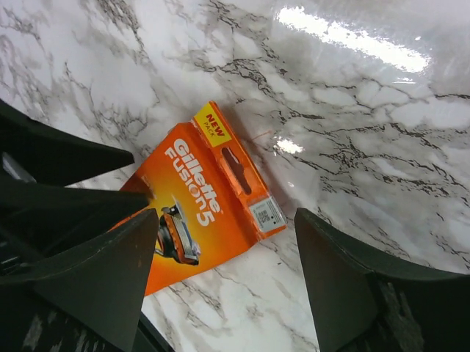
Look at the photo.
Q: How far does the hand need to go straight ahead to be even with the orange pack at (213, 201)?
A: 3.6 centimetres
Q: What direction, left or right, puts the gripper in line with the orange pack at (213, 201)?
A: left
